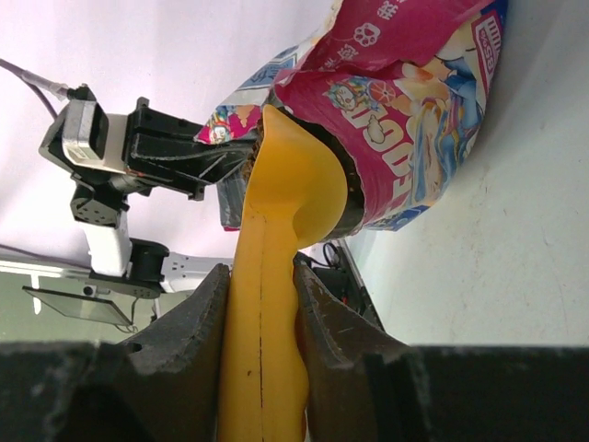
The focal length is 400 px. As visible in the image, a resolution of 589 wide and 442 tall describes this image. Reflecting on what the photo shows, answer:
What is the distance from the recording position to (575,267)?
0.974 ft

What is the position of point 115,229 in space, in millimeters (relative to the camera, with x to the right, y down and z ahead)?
(-250, 12, 533)

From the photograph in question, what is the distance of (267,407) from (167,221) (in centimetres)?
96.9

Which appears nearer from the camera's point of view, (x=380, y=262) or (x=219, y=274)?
(x=219, y=274)

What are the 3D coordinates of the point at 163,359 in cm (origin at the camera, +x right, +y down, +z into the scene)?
(-2.1, 2.2, 6.1)

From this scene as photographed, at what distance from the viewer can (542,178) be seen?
0.339 meters

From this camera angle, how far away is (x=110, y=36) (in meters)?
0.788

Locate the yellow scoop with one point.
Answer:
(289, 184)

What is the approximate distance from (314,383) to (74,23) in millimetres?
933

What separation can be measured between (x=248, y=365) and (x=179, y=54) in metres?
0.853

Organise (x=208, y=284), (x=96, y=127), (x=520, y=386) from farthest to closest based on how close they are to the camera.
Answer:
(x=96, y=127) > (x=208, y=284) > (x=520, y=386)

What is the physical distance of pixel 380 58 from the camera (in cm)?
35.1

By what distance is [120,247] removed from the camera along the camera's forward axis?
0.592 m

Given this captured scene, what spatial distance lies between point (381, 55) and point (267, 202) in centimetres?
25.8

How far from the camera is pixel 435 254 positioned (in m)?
0.478

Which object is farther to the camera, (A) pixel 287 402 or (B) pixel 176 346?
(A) pixel 287 402

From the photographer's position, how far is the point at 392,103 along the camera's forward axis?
0.972 ft

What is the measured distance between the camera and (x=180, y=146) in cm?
37.7
